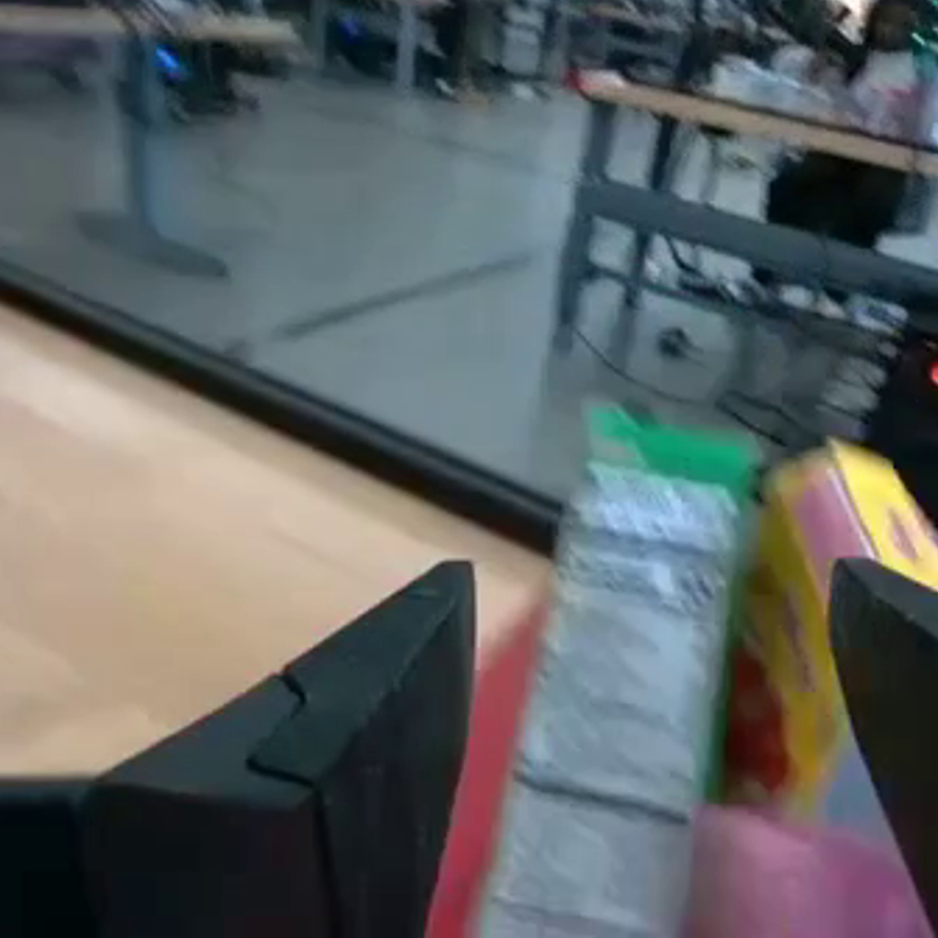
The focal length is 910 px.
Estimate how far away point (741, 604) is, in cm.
19.0
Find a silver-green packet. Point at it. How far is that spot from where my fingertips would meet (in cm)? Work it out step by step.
Where the fingertips would meet: at (650, 595), depth ≈ 10.9 cm
Silver-green packet: at (629, 635), depth ≈ 17.8 cm
Forward = object depth − fingertip depth = 17.8 − 10.9 = 6.9 cm
Right of the fingertips ≈ 0.3 cm
Down from the fingertips ≈ 2.0 cm
Total distance = √(forward² + right² + down²) = √(6.9² + 0.3² + 2.0²) = 7.2 cm
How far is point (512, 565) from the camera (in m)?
0.376
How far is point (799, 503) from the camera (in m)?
0.187
